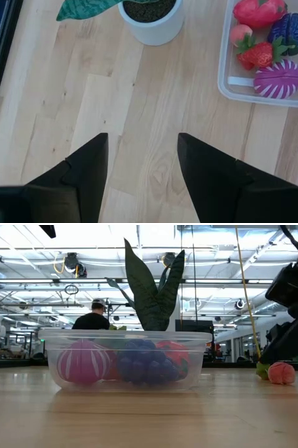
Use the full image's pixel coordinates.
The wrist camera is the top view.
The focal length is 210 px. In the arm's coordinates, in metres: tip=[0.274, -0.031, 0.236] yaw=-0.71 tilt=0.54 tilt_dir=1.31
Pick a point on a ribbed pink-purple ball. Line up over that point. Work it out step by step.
Ribbed pink-purple ball: at (278, 79)
Going straight down, the gripper lands at: (171, 138)
Error right in the image ~ 0.144 m
Error up in the image ~ 0.076 m
Image right, in the arm's axes = (cos(yaw), sin(yaw)) = (cos(-0.71), sin(-0.71)) = (0.758, -0.652)
Image up, in the arm's axes = (-sin(yaw), cos(yaw)) = (0.652, 0.758)
Move = error right * image right + error up * image up = 0.144 * (0.758, -0.652) + 0.076 * (0.652, 0.758) = (0.159, -0.036) m
Goal = tip + move = (0.274, -0.031) + (0.159, -0.036) = (0.433, -0.067) m
Distance to move = sqrt(0.159**2 + (-0.036)**2) = 0.163 m
Already lined up (within 0.02 m)? 0.163 >= 0.02, so no
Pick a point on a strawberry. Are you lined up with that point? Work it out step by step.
Strawberry: at (259, 54)
Going straight down, the gripper lands at: (171, 138)
Error right in the image ~ 0.122 m
Error up in the image ~ 0.110 m
Image right, in the arm's axes = (cos(yaw), sin(yaw)) = (cos(-0.71), sin(-0.71)) = (0.758, -0.652)
Image up, in the arm's axes = (-sin(yaw), cos(yaw)) = (0.652, 0.758)
Move = error right * image right + error up * image up = 0.122 * (0.758, -0.652) + 0.110 * (0.652, 0.758) = (0.164, 0.004) m
Goal = tip + move = (0.274, -0.031) + (0.164, 0.004) = (0.438, -0.027) m
Distance to move = sqrt(0.164**2 + 0.004**2) = 0.164 m
Lined up (within 0.02 m)? 0.164 >= 0.02, so no
